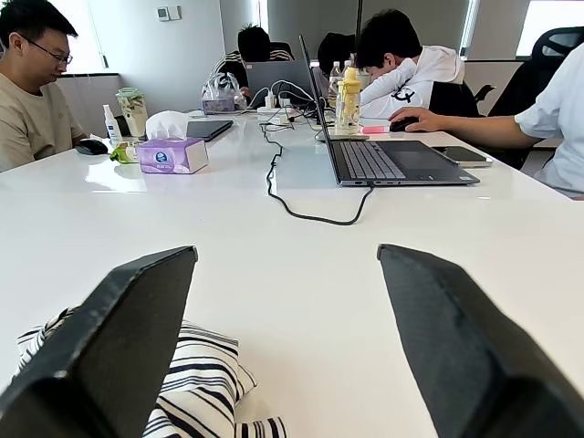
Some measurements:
> If the wrist turned the camera toward the laptop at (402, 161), would it be turning right or left?
right
> Should the operator aim the camera further right or left to frame the laptop in the middle?
right
> Of right or left, which half of the picture contains the part of the cloth at (557, 113)?
right
